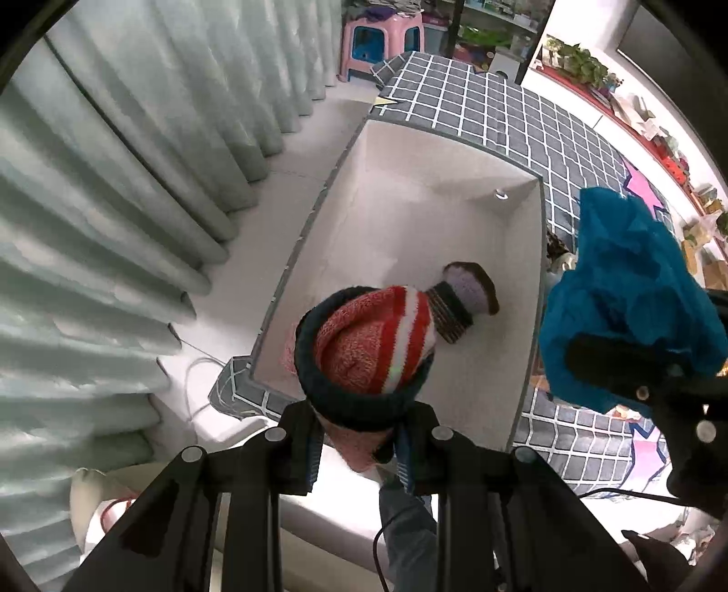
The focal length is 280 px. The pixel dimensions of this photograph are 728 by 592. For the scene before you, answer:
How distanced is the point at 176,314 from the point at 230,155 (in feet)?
1.74

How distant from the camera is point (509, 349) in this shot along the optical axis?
23.0 cm

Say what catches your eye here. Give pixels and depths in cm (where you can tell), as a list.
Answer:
- blue cloth (627,291)
- pink stool (382,40)
- white storage box (409,199): 32.2 cm
- red-and-white striped knit hat (372,345): 8.6 cm

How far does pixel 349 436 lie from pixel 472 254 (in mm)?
281

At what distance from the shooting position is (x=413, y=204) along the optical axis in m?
0.32

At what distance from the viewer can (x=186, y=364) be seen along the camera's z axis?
32.40 inches

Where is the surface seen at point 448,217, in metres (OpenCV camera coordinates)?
(0.111, -0.113, 0.316)

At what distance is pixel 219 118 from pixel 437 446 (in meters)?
0.91

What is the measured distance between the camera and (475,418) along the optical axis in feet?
0.81

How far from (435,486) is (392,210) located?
305 millimetres

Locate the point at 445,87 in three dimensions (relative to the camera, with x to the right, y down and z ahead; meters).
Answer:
(0.167, -0.423, 0.386)

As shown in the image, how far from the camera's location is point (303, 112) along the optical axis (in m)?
1.02

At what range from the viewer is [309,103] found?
1.00m

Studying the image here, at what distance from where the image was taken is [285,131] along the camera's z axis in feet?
3.28

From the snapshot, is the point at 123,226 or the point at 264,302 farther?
the point at 264,302

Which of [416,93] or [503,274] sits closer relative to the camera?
[503,274]

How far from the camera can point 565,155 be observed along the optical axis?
0.36m

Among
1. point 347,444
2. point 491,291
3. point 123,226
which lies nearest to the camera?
point 347,444
